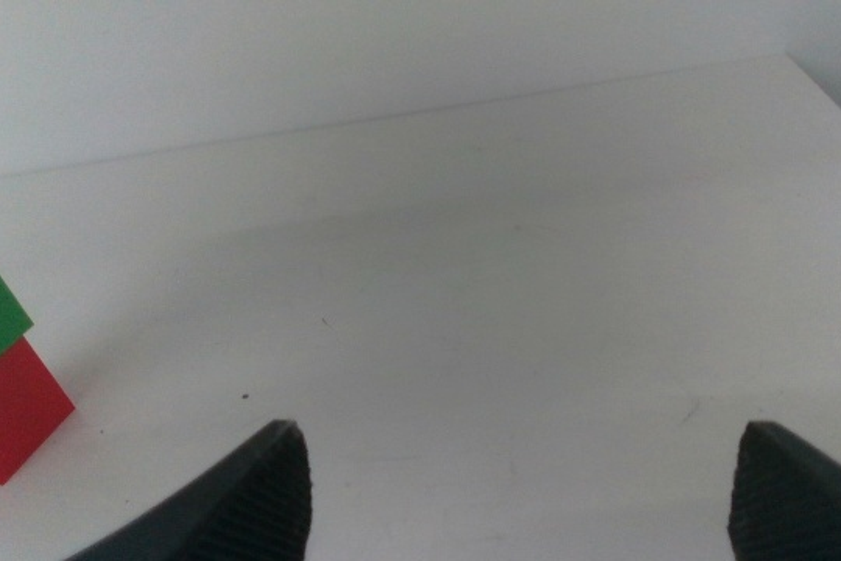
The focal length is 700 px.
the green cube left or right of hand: left
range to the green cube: 34 cm
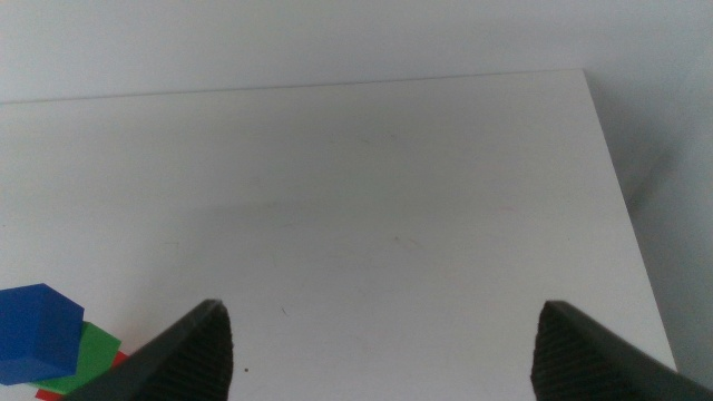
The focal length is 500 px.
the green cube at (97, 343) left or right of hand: left
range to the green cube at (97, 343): 38 cm
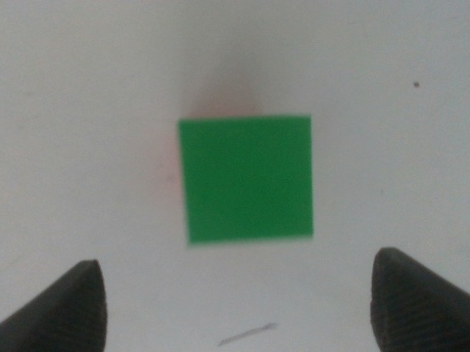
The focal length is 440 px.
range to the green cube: 16 cm
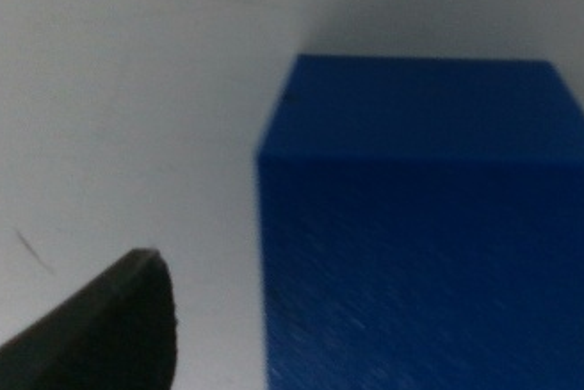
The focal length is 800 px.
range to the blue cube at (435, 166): 12 cm
